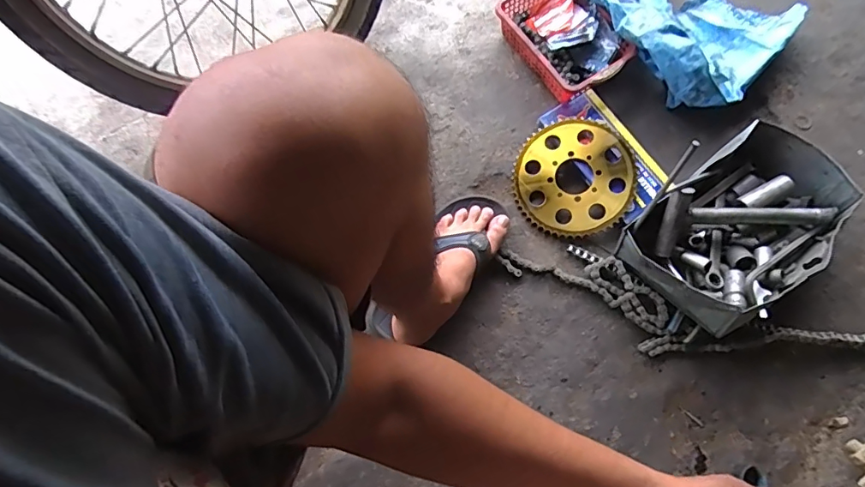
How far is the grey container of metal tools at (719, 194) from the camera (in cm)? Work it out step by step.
Opposite edges: (662, 297), (833, 159)
Actual size ~ 34.4 cm
Apparent size = sqrt((833 - 662)**2 + (297 - 159)**2) = 220 px
Focal length ~ 480 px
Depth = focal length * actual size / apparent size = 480 * 34.4 / 220 = 75.1 cm
